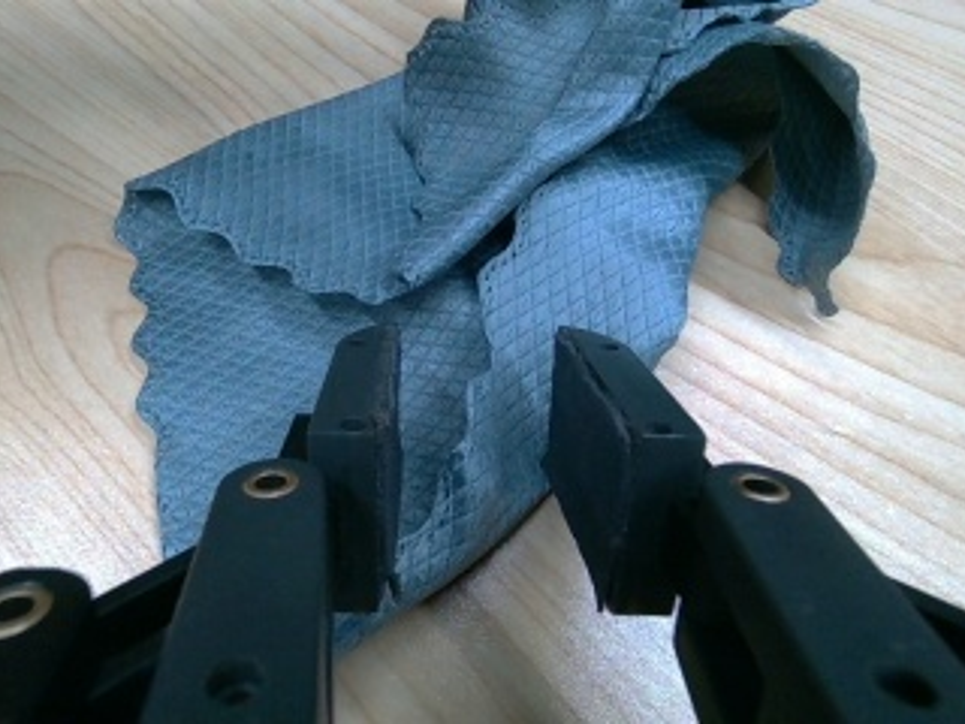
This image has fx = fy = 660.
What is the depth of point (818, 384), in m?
0.120
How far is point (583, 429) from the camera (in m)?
0.077
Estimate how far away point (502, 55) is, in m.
0.122
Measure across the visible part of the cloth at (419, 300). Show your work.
True size: about 12.2 cm
Endpoints: (157, 466), (817, 49)
Size in the image = sqrt((817 - 157)^2 + (466 - 49)^2) = 781 px
